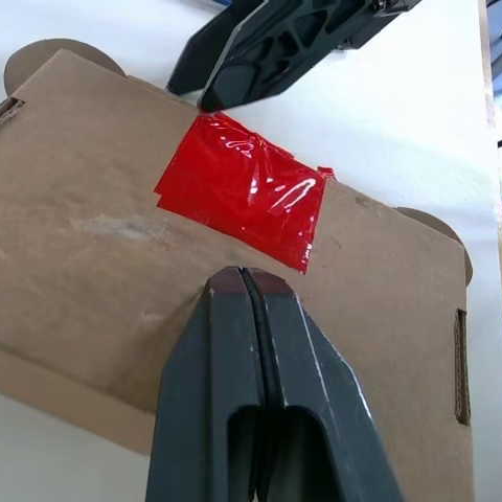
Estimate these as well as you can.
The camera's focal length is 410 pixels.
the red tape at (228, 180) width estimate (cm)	4.6
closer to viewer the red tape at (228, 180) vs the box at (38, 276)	box
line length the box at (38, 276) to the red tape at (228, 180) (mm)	58
